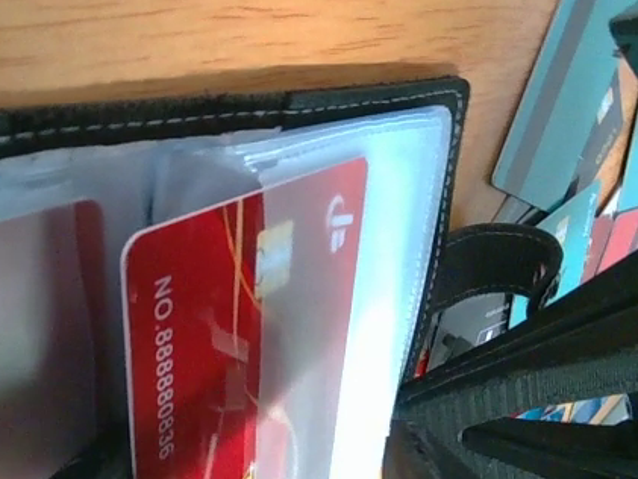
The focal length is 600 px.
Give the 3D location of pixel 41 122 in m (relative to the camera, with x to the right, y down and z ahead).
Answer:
(-0.032, -0.014, 0.067)

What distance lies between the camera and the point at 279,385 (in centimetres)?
10.4

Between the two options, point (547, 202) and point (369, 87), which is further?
point (547, 202)

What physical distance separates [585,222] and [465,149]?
0.097 m

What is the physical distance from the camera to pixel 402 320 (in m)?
0.136

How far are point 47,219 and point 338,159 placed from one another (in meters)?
0.048

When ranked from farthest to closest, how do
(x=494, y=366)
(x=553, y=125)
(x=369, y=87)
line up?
(x=553, y=125) → (x=494, y=366) → (x=369, y=87)

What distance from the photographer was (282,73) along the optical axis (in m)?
0.097

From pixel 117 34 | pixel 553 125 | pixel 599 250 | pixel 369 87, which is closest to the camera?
pixel 117 34

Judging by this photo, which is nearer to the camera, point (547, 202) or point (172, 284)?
point (172, 284)

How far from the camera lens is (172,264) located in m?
0.073

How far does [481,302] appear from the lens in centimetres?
18.3

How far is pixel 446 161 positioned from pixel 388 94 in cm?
2.4

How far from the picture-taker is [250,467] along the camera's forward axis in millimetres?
102

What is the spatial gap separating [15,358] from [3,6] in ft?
0.137

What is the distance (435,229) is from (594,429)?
7.6cm

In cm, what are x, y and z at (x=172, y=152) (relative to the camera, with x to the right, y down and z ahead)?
(-2.0, -1.2, 7.9)

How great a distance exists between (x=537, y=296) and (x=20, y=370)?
0.438 ft

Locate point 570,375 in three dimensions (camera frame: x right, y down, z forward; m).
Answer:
(0.052, 0.028, 0.128)

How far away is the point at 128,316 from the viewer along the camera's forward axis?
0.069 m

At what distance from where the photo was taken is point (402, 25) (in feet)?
0.378

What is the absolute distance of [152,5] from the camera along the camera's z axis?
0.248ft

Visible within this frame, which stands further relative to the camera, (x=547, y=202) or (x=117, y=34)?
(x=547, y=202)
